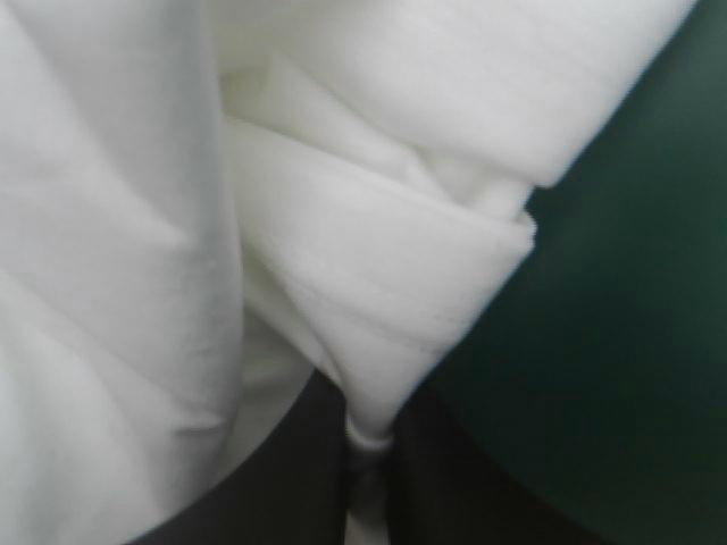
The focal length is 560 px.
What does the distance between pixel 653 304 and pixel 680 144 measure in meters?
0.030

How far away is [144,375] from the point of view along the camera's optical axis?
0.115 m

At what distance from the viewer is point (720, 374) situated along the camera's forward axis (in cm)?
10.2

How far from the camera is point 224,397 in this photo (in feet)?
0.376

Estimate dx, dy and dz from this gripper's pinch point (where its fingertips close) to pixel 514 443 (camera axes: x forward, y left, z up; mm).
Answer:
(-1, -31, -10)

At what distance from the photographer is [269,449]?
8.1 centimetres

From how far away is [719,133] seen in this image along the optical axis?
0.320ft

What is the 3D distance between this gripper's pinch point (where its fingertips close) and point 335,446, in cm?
4.0

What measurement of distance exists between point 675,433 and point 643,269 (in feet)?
0.104

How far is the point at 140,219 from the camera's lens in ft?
0.327

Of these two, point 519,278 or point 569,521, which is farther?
point 519,278

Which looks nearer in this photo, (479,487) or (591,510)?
(479,487)

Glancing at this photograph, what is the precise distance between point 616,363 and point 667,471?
0.87 inches

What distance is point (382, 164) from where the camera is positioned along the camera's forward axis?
91 mm

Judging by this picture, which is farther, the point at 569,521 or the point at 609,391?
the point at 609,391

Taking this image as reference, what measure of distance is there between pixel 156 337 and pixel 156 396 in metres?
0.015

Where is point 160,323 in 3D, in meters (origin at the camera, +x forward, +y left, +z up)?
(0.108, 0.038, -0.015)

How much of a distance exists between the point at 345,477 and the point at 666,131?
82 millimetres

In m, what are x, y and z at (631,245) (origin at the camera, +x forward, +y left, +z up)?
(0.106, -0.051, 0.000)

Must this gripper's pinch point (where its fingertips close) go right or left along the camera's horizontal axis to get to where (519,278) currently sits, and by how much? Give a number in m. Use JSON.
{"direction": "right", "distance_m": 0.031}

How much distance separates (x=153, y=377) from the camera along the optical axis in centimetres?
11.4

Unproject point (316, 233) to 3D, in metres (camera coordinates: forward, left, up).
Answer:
(0.093, 0.008, 0.002)

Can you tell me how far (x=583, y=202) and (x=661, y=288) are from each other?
0.021 meters

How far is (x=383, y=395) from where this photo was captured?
97mm
